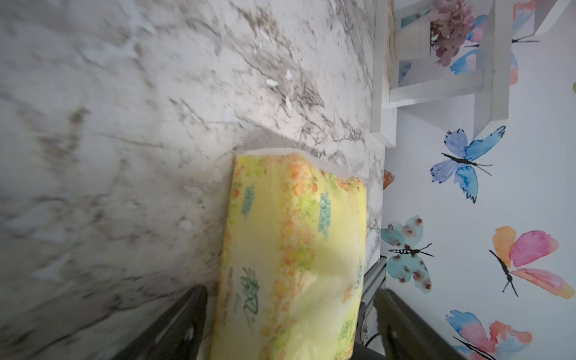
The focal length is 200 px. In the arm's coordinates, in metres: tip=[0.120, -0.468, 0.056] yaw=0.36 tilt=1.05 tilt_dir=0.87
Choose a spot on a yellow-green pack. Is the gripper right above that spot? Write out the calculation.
Yellow-green pack: at (293, 233)
Going straight down, the gripper lands at: (290, 297)
Error right in the picture ≈ -0.010 m
Error up in the picture ≈ 0.031 m
Picture right, in the arm's axes = (cos(yaw), sin(yaw)) = (cos(0.36), sin(0.36)) = (0.936, 0.352)
Picture up, in the arm's axes = (-sin(yaw), cos(yaw)) = (-0.352, 0.936)
Move = error right × picture right + error up × picture up = -0.010 × (0.936, 0.352) + 0.031 × (-0.352, 0.936) = (-0.020, 0.025) m
Target = tip + move = (0.120, -0.468) + (-0.020, 0.025) = (0.100, -0.443) m
Distance to move = √((-0.020)² + 0.025²) = 0.032 m
Lined up (within 0.02 m)? 0.032 ≥ 0.02, so no
